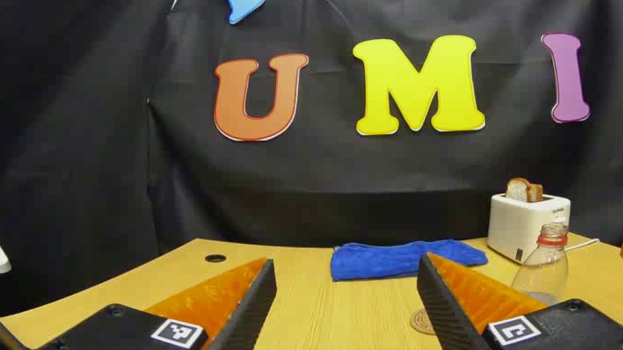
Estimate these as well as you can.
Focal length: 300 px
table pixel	335,317
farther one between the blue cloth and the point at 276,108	The point at 276,108
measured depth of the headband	No headband visible
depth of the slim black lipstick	Slim black lipstick not found
